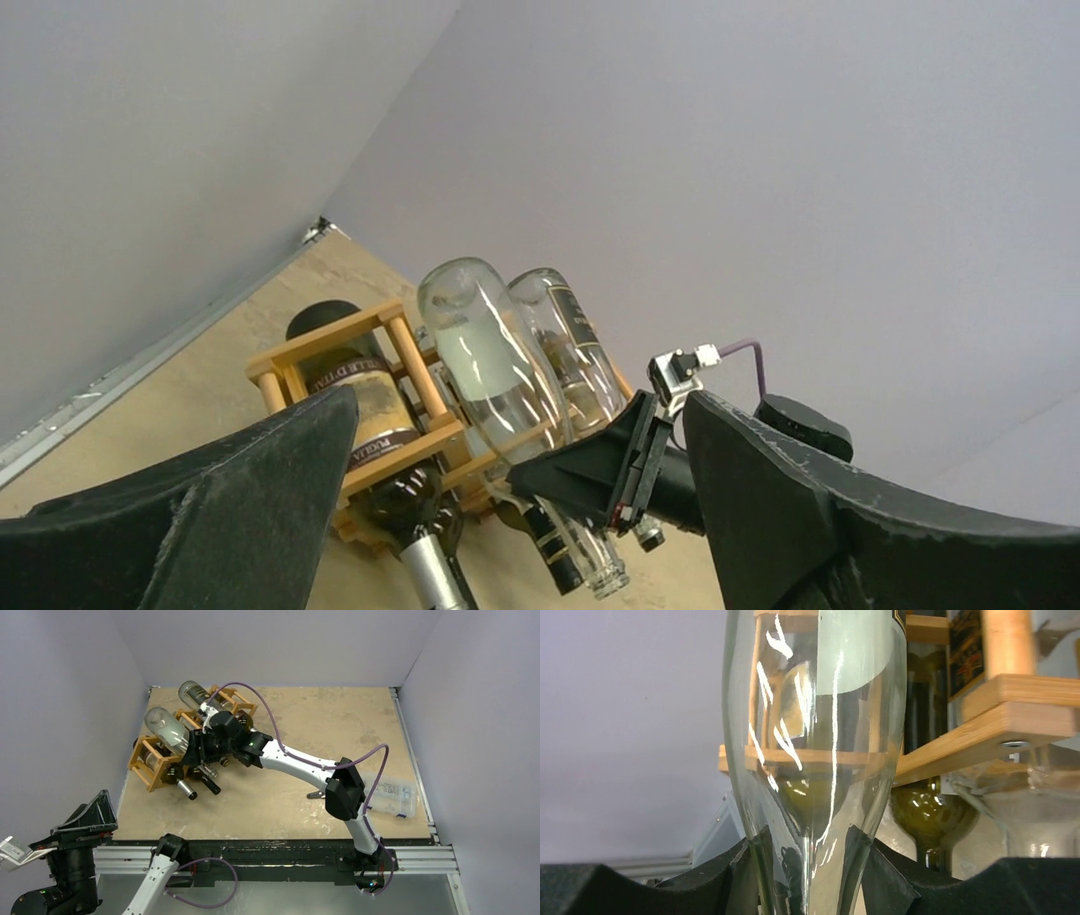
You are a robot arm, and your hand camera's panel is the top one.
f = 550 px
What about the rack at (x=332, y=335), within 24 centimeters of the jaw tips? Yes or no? No.
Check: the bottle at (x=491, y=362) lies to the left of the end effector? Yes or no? Yes.
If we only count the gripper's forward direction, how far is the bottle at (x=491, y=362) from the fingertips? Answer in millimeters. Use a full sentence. Depth-wise, along the approach, the bottle at (x=491, y=362) lies in front of the fingers by 199 millimeters.
